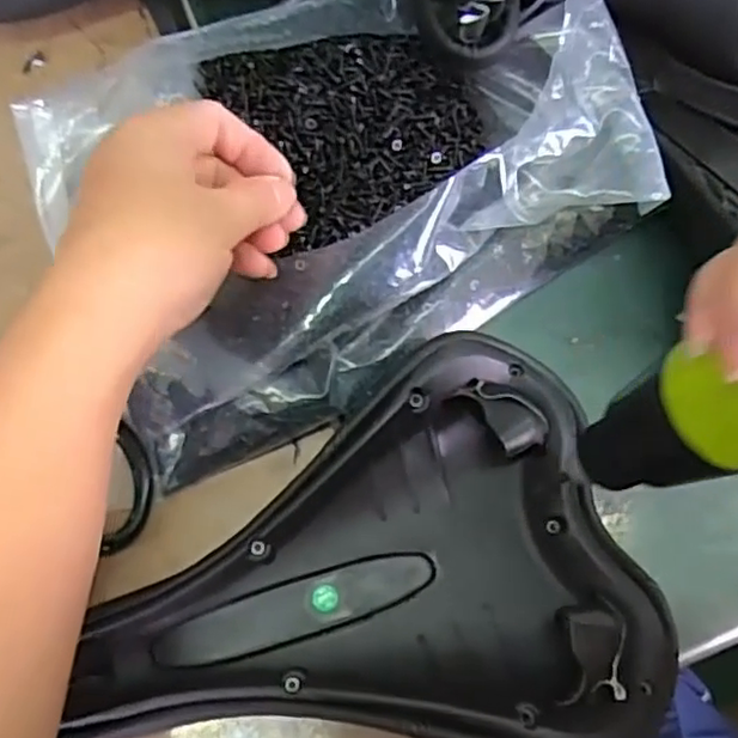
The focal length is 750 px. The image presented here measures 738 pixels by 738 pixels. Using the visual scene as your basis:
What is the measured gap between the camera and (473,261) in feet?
1.198

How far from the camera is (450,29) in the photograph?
0.343 meters

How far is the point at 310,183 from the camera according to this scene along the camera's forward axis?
1.216ft

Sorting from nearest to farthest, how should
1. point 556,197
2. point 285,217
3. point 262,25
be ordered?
point 285,217
point 556,197
point 262,25

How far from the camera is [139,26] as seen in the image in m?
0.440

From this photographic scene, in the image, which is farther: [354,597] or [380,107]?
[380,107]

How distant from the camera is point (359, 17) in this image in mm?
394

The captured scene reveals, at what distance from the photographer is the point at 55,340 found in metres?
0.235

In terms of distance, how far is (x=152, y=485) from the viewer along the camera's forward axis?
34.1 cm

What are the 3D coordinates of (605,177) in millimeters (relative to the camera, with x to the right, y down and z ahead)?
(117, -94, 369)

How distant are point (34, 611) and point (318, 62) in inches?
11.31

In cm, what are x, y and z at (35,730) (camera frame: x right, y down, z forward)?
(-10.2, 11.0, 22.8)

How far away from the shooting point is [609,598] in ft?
0.940

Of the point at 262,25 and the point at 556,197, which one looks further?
the point at 262,25

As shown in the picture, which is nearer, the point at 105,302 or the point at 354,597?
the point at 105,302

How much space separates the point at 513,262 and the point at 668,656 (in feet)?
0.619

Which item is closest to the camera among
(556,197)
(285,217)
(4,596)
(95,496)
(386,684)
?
(4,596)

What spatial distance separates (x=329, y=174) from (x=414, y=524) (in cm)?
17.7

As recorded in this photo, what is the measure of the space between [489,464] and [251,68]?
0.236m

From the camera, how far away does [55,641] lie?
0.778 ft

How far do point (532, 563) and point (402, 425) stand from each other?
0.078 metres

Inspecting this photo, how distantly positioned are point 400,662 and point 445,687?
1.9 cm

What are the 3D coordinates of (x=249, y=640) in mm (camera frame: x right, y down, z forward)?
(-47, 106, 291)
